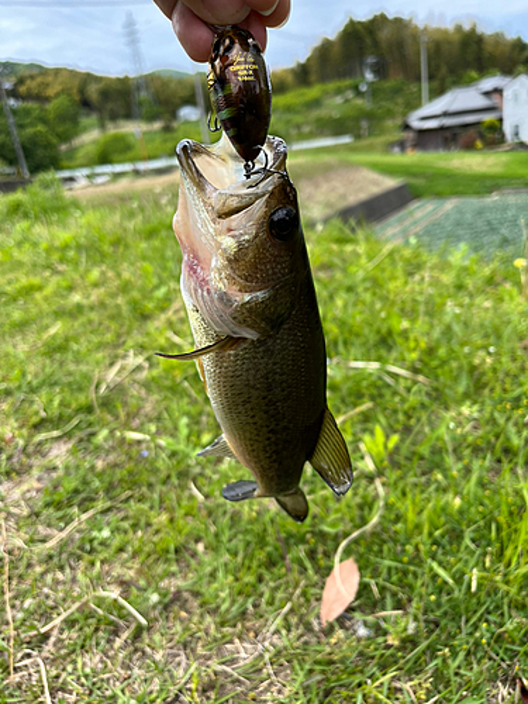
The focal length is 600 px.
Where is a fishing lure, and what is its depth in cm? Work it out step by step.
Position in the image: (240, 92)
Opposite edges: (230, 27), (249, 176)
Span in the image = sqrt((249 - 230)**2 + (176 - 27)**2) = 150 px
Actual span ~ 5.5 cm
Depth = focal length * actual span / span in the image = 600 * 5.5 / 150 = 22.0 cm
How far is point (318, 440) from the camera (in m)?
0.271
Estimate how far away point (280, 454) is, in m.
0.273
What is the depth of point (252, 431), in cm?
26.9
